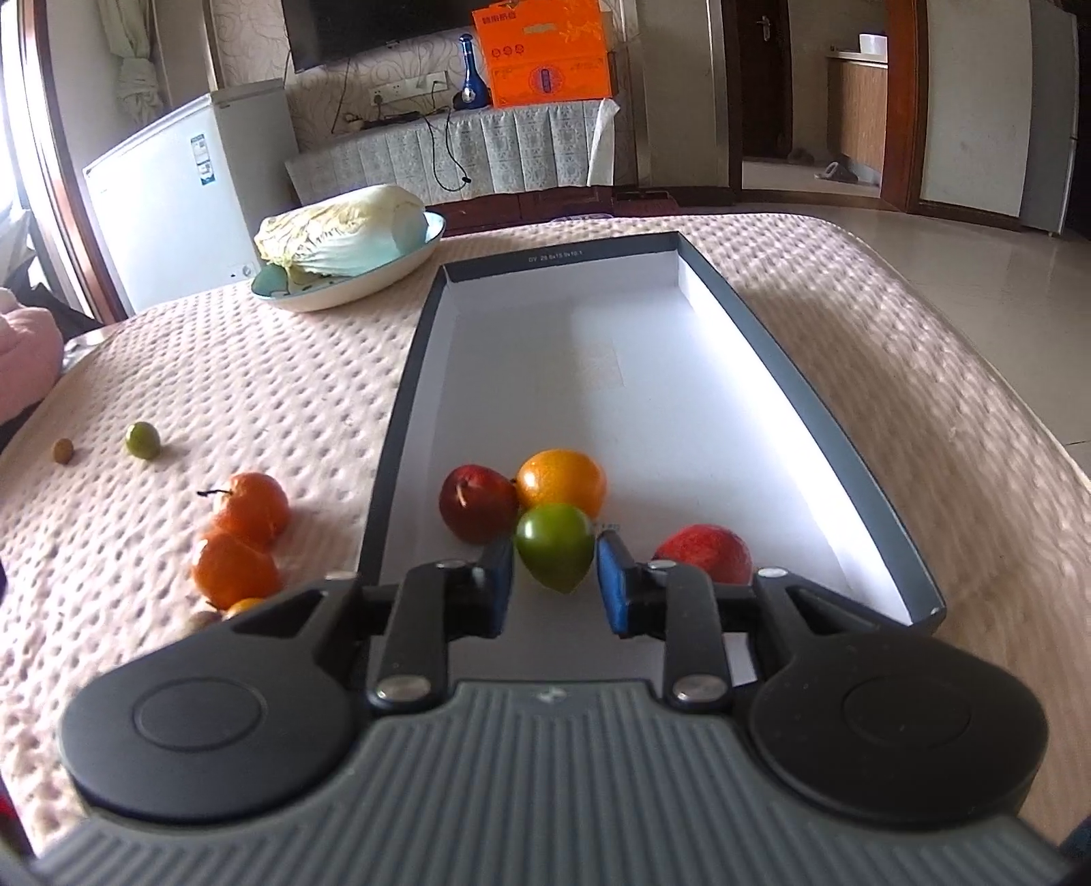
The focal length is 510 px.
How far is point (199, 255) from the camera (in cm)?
153.1
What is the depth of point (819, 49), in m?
2.263
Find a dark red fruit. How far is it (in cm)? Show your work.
Position in the image: (477, 504)
Edge pixels: (467, 542), (490, 468)
Apparent size = √((490 − 467)² + (542 − 468)²) = 77 px
Real size ≈ 3.0 cm
Depth = focal length × real size / apparent size = 510 × 3.0 / 77 = 19.9 cm
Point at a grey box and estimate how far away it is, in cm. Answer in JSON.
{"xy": [403, 421], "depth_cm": 21.6}
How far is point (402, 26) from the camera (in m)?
1.481
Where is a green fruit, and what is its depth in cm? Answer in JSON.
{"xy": [554, 544], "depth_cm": 14.0}
